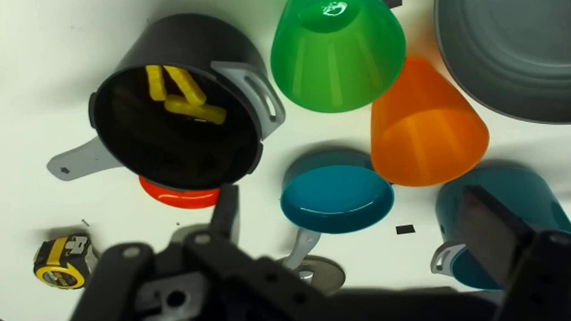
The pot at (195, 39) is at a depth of 25.0 cm.
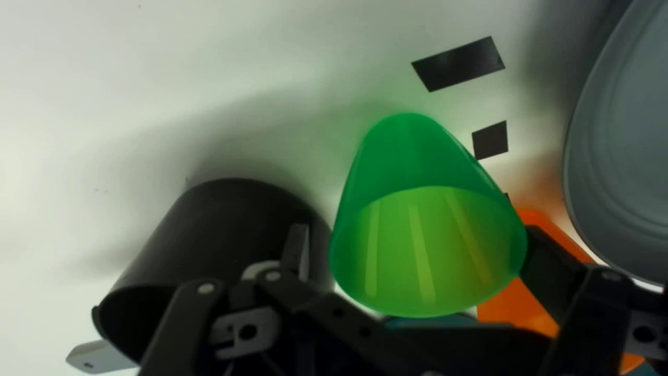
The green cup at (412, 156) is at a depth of 14.5 cm.
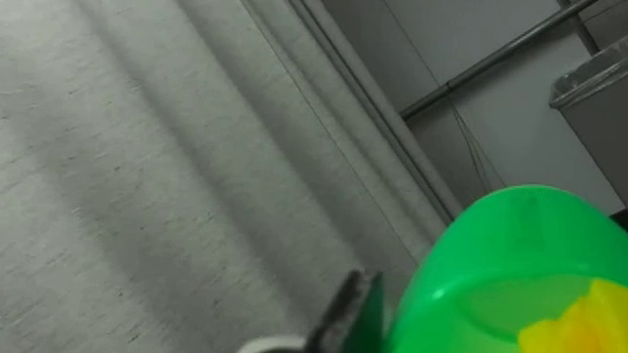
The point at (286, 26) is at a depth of 221.1 cm.
